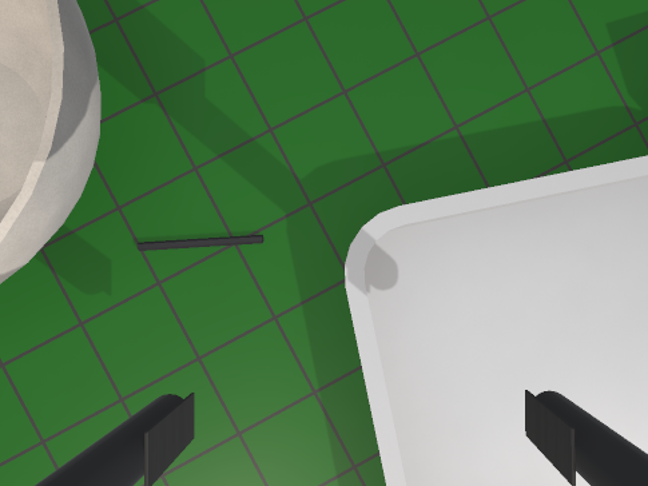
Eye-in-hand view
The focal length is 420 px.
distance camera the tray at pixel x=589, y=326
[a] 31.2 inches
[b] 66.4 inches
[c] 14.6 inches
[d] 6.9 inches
[d]
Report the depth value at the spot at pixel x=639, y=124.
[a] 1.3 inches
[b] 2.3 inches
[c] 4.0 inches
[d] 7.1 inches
[d]
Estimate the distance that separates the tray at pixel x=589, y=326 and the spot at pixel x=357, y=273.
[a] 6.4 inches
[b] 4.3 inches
[b]
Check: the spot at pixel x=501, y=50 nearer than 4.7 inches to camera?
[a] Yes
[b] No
[b]
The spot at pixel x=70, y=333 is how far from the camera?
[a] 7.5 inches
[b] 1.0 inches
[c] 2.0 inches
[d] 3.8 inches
[a]
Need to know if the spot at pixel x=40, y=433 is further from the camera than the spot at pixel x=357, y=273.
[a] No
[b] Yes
[b]
